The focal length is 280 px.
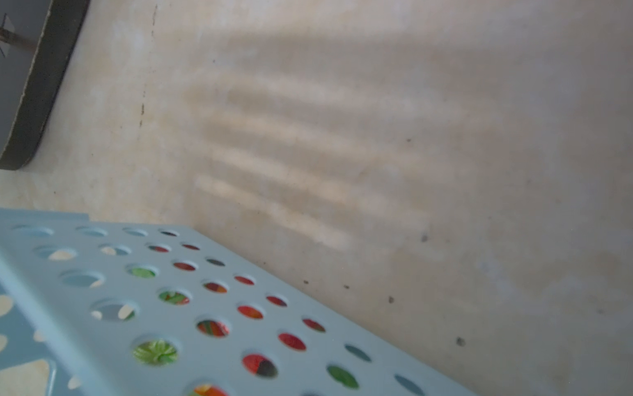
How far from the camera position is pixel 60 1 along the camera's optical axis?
0.169 m

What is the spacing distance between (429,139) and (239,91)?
86 millimetres

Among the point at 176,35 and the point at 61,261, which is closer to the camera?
the point at 61,261

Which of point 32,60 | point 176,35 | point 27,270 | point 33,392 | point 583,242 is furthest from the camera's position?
point 33,392

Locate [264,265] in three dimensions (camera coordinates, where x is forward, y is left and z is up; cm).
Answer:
(12.1, 2.4, -2.8)

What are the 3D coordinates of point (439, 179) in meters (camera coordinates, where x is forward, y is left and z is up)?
(0.095, -0.039, 0.005)

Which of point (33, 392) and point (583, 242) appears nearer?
point (583, 242)

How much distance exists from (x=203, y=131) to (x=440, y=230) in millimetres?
116

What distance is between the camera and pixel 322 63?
11.3 cm

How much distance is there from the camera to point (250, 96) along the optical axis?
0.416ft

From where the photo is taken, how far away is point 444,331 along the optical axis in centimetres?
9.3

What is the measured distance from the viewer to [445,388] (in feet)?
0.273

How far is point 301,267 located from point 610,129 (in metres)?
0.099

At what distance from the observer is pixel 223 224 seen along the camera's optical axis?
132mm

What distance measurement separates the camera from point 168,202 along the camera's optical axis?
0.487 feet

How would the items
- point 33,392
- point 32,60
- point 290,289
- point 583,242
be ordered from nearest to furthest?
1. point 583,242
2. point 290,289
3. point 32,60
4. point 33,392

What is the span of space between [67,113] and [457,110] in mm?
261

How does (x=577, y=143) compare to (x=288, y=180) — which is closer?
(x=577, y=143)

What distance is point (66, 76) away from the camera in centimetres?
19.5

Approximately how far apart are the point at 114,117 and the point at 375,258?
0.605 ft

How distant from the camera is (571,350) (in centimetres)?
8.2

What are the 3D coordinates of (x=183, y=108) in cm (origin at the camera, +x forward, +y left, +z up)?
(14.5, 7.4, 4.5)

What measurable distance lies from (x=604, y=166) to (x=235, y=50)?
0.452ft
